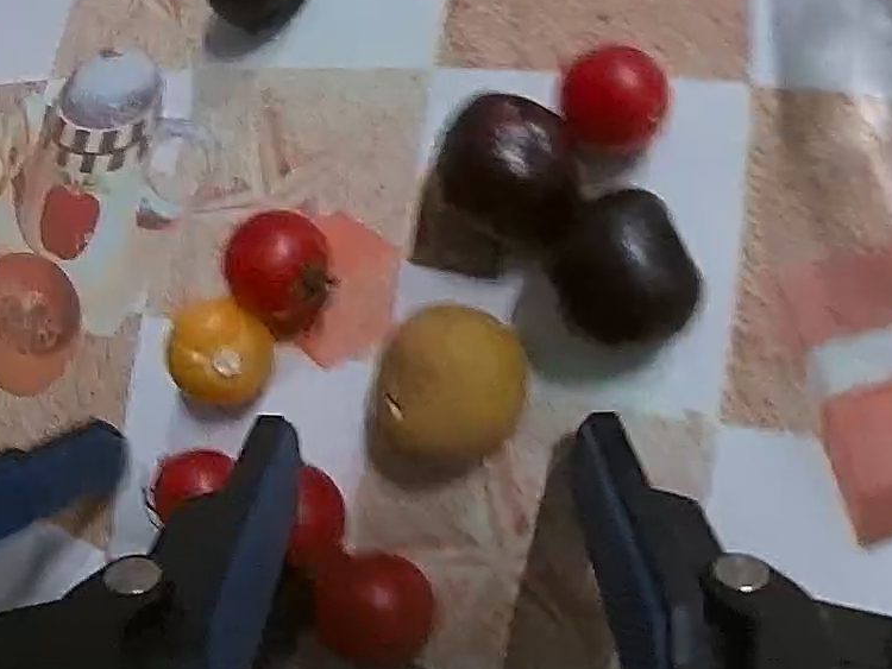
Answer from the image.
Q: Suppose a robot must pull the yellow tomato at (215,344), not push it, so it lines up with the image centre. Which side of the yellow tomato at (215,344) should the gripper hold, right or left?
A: right
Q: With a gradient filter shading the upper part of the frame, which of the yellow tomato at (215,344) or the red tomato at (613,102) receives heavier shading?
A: the red tomato
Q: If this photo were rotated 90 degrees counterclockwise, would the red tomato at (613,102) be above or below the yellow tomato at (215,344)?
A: above
